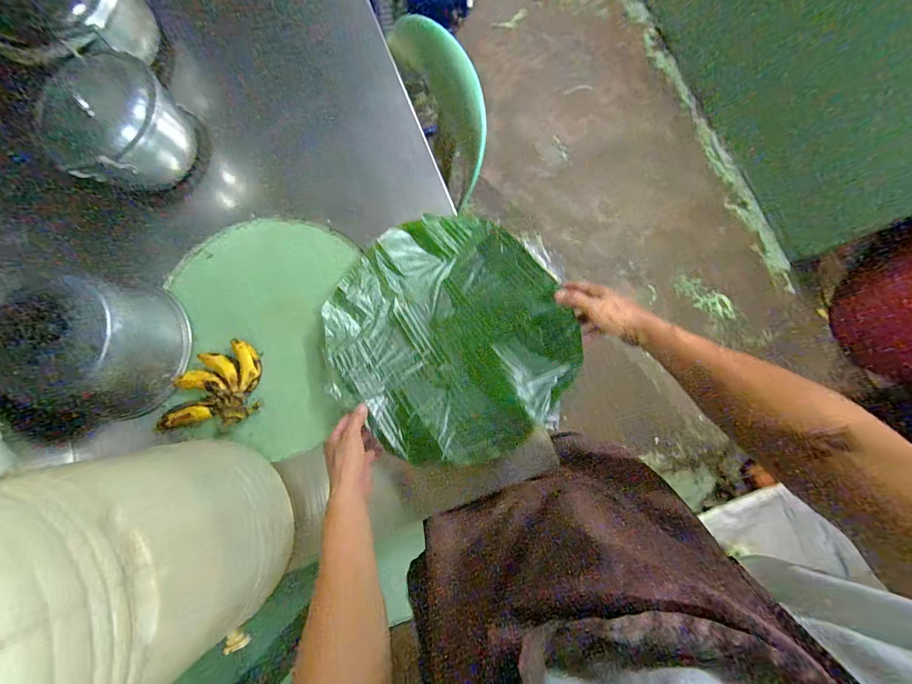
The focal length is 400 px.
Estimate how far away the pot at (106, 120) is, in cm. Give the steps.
Edge pixels: (33, 125), (194, 125)
True span ≈ 26.8 cm
Span in the image = 194 - 33 = 161 px
Distance = focal length × true span / span in the image = 400 × 26.8 / 161 = 66.6 cm
